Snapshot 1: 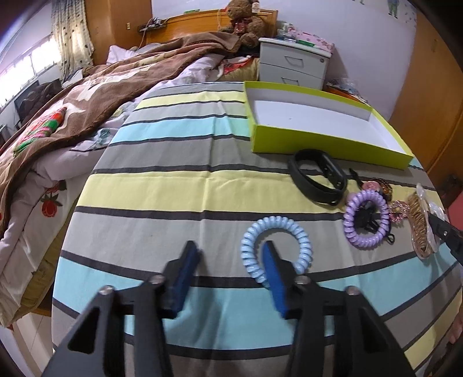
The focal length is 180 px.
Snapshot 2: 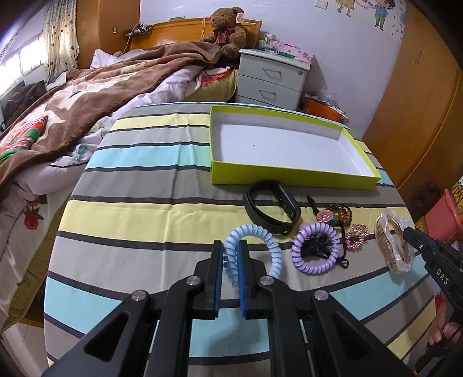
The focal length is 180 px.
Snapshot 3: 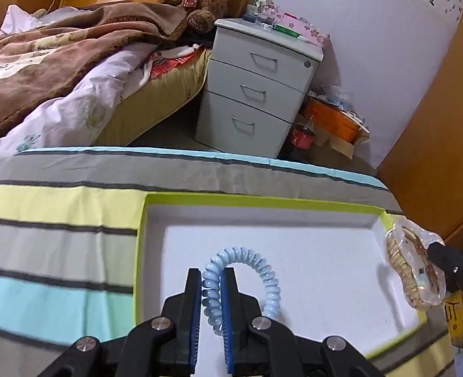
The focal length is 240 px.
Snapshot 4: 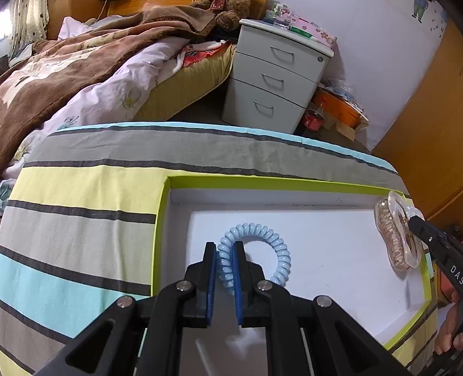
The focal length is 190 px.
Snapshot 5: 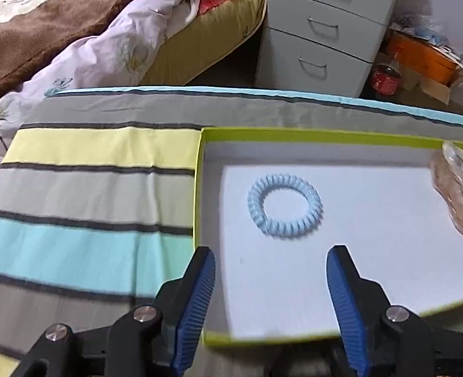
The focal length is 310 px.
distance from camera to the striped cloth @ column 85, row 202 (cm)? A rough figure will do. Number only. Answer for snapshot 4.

13

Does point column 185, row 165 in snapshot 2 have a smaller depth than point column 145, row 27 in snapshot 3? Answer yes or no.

Yes.

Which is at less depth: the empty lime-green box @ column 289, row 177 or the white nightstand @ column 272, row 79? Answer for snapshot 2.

empty lime-green box

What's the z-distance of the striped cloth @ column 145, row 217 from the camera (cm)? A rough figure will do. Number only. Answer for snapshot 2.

17

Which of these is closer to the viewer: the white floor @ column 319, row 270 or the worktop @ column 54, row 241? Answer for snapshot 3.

worktop

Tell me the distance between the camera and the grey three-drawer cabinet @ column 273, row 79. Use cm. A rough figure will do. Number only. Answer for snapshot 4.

74

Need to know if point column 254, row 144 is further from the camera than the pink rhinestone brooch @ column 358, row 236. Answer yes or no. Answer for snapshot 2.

Yes.

